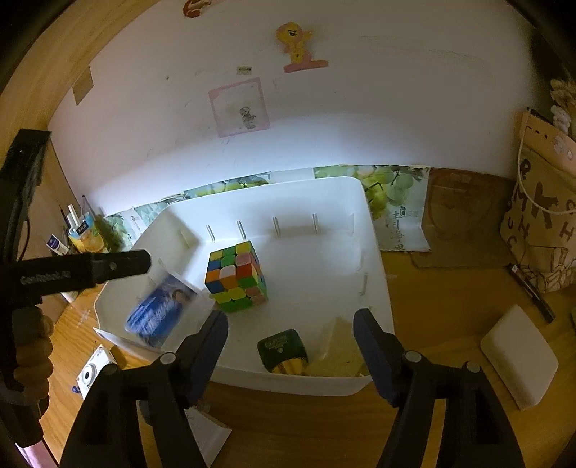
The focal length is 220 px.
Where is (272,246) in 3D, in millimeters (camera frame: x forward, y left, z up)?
(330, 28, 11)

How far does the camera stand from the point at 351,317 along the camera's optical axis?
220mm

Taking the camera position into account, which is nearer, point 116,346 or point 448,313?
point 448,313

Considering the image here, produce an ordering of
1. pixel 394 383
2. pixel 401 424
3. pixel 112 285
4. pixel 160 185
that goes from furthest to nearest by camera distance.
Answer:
1. pixel 160 185
2. pixel 112 285
3. pixel 394 383
4. pixel 401 424

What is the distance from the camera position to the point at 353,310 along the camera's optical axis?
226mm

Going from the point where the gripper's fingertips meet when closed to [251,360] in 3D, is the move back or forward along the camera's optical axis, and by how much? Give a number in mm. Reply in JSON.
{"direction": "forward", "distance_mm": 75}

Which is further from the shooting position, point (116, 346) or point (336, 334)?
point (116, 346)

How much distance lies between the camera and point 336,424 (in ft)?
0.474

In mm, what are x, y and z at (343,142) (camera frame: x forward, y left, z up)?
(240, -64, 135)

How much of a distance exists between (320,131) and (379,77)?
0.101 metres

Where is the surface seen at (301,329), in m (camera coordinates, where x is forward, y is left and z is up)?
(0.222, -0.011, -0.078)

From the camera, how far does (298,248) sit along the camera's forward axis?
31.5cm

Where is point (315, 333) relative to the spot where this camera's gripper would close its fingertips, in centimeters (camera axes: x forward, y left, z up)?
(8.6, -2.3, -4.4)

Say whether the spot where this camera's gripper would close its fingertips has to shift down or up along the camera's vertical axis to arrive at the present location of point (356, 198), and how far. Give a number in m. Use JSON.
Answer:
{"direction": "up", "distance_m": 0.105}

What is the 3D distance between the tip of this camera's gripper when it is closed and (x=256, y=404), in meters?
0.115

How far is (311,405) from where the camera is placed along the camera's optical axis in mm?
162

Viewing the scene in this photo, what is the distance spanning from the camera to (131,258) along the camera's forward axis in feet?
0.423

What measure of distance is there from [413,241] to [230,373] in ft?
0.906

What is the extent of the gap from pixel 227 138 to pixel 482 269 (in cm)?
38.7

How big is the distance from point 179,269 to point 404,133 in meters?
0.383

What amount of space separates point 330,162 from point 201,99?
193 mm

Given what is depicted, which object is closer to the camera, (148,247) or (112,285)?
(112,285)

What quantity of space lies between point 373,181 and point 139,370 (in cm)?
29.6

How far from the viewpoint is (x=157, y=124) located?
0.247 meters

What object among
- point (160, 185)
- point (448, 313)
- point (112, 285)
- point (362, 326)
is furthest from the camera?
point (160, 185)

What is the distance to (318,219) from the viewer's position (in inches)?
12.28

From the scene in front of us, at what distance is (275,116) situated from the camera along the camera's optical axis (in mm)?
231
